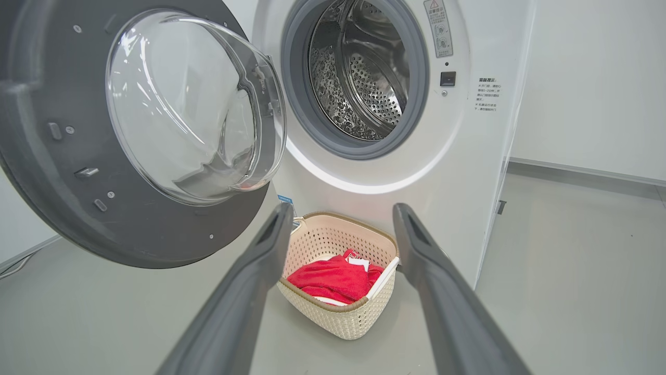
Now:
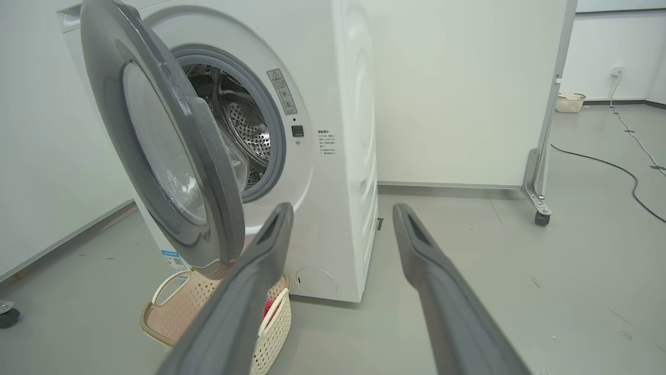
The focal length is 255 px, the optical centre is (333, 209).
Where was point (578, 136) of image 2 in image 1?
out of view
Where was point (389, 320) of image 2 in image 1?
[506, 317]
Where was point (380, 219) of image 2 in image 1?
[502, 201]
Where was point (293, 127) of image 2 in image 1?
[443, 73]
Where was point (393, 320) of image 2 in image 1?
[512, 319]
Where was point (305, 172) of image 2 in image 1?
[446, 131]
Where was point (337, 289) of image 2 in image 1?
hidden
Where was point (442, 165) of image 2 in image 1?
[604, 142]
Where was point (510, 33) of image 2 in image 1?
out of view
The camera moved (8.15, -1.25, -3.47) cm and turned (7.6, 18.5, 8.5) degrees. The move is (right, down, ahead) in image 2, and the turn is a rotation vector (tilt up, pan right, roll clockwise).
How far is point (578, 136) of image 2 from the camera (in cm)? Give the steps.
Same point in image 1: out of view, so can't triangulate
Estimated depth ≈ 159.2 cm
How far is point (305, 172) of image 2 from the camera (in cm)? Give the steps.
Same point in image 1: (446, 131)
Lens distortion: small
Without the rotation = (446, 131) rotated by (-7.6, -18.5, -8.5) degrees = (347, 163)
Parallax in x = 347 - 305 = 42 px
Pixels from centre = 347 - 333 = 14 px
Depth = (focal length * move right - pixels from centre * move ahead) / parallax = (255 * 8.15 - 14 * (-3.47)) / 42 = (2078.25 - (-48.58)) / 42 = 2126.83 / 42 = 50.6 cm
